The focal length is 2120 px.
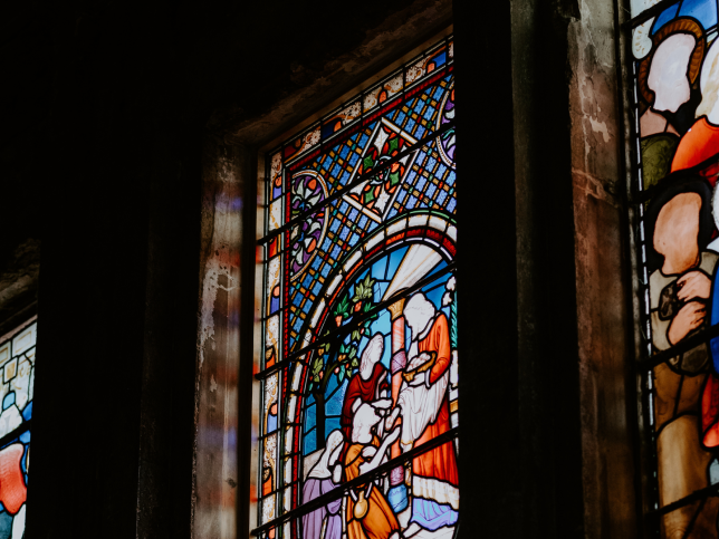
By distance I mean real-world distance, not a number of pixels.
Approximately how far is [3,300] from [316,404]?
11.6 ft

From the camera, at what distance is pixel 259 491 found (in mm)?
8921

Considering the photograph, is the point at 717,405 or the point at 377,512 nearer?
the point at 717,405

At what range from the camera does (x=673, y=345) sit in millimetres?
6902

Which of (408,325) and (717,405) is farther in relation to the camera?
(408,325)

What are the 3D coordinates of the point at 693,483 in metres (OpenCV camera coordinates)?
(1.03, 0.66, 6.54)

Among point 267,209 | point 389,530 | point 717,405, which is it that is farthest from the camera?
point 267,209

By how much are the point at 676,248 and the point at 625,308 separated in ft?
0.86

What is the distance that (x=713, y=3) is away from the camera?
7415 millimetres

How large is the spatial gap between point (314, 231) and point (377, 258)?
2.12 feet

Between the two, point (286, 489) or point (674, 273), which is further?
point (286, 489)

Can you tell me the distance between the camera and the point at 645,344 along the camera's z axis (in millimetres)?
7047

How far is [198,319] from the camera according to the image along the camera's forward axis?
30.5ft

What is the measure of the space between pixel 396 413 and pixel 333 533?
21.2 inches

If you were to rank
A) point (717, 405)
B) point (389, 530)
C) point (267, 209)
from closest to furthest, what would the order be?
point (717, 405) < point (389, 530) < point (267, 209)

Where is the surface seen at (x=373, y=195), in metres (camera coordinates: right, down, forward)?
(0.06, -0.32, 9.08)

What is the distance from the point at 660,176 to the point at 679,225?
293 mm

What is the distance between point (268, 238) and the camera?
974cm

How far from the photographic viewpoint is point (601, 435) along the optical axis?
6696mm

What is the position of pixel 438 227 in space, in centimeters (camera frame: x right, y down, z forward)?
(31, -17, 847)

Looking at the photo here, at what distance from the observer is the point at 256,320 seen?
31.3ft

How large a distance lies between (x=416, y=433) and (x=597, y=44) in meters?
1.61

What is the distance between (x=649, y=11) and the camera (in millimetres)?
7770
